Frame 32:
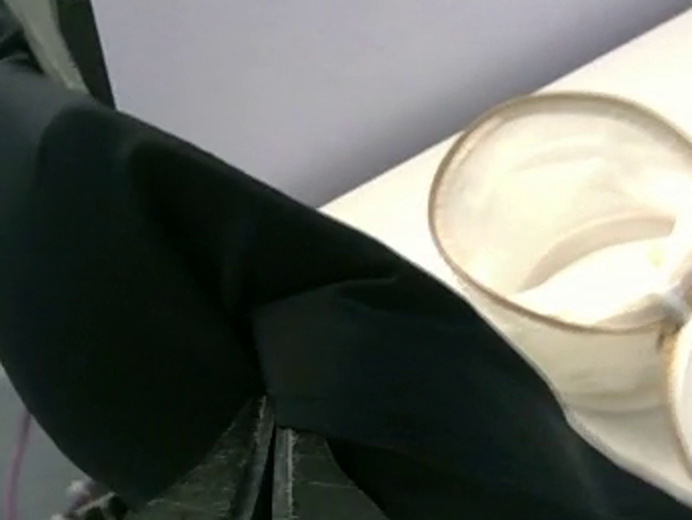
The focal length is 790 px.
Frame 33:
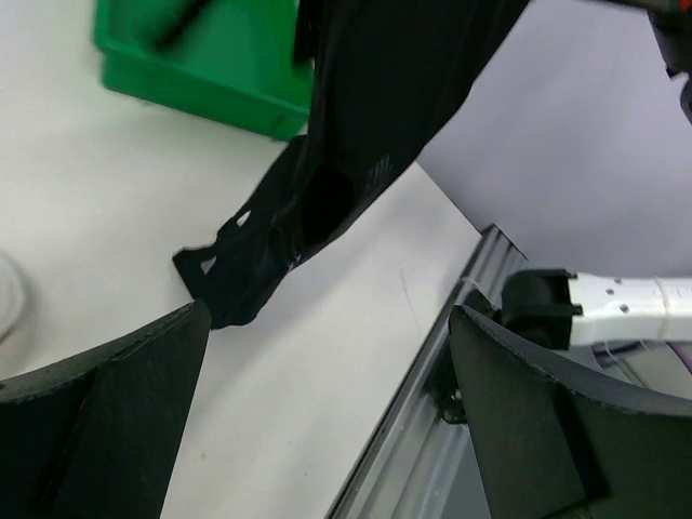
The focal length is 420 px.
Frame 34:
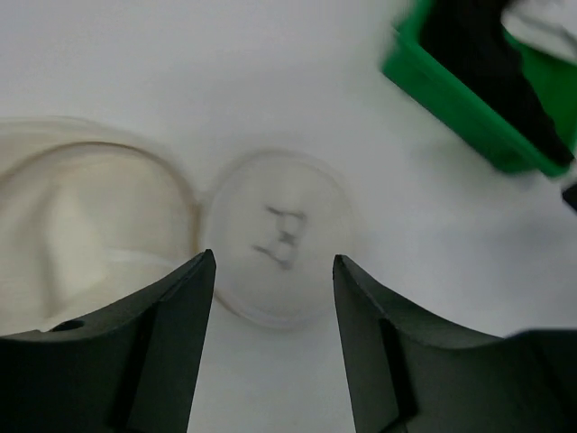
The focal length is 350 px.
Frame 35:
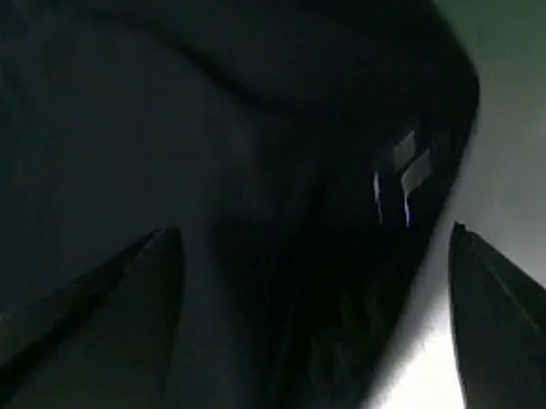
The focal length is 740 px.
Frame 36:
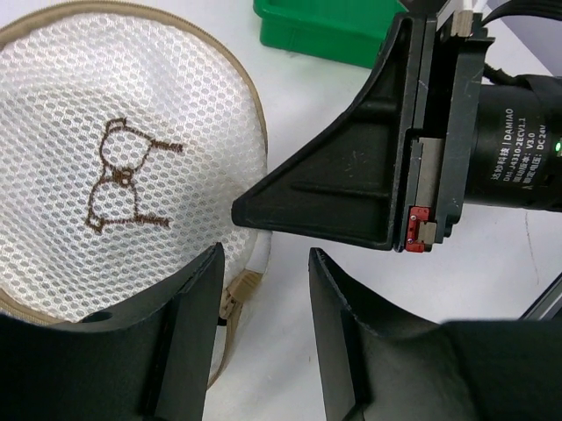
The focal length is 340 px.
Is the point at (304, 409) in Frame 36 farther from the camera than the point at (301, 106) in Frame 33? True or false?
False.
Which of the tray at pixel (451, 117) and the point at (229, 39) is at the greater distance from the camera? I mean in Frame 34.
The tray at pixel (451, 117).
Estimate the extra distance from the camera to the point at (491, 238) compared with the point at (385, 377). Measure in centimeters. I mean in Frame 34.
Roughly 34.4 centimetres.
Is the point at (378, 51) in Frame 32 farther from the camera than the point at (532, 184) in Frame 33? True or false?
True.
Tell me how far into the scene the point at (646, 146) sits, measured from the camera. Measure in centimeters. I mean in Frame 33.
Roughly 57.7 centimetres.
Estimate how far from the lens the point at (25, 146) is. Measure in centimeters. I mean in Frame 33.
Roughly 34.8 centimetres.
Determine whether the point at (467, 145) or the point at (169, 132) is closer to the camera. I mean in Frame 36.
The point at (467, 145).
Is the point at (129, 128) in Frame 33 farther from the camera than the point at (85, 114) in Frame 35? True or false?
True.
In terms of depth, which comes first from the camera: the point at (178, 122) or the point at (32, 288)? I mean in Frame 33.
The point at (32, 288).
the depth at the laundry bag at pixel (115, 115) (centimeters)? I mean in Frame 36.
Roughly 16.7 centimetres.
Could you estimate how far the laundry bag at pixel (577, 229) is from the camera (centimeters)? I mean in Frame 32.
Roughly 57.4 centimetres.
